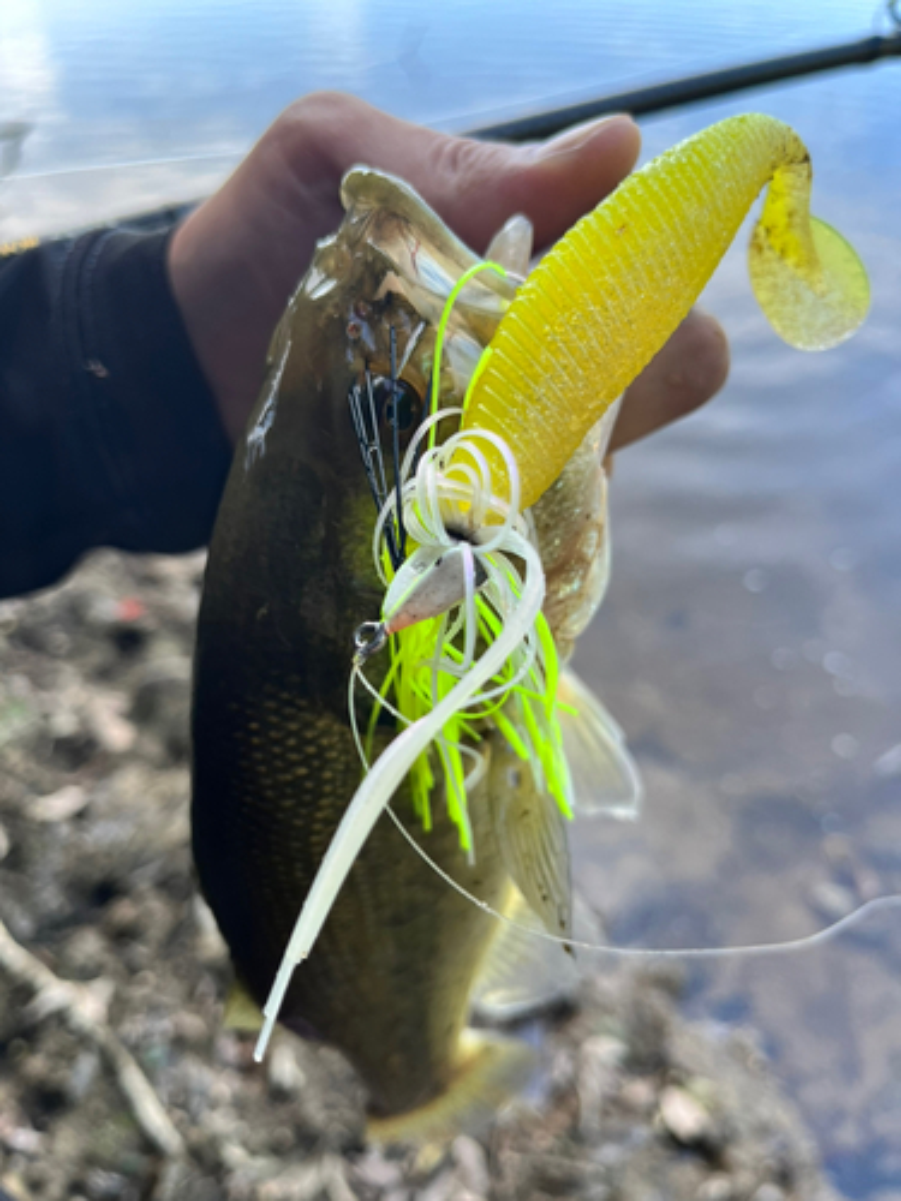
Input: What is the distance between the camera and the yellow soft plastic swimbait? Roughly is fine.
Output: 6 inches.
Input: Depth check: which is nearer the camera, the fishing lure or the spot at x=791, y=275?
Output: The fishing lure.
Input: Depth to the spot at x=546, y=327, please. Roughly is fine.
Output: 6 inches.
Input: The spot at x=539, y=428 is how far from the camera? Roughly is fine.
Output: 6 inches.
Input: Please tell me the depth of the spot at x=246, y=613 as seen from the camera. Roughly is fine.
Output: 9 inches.
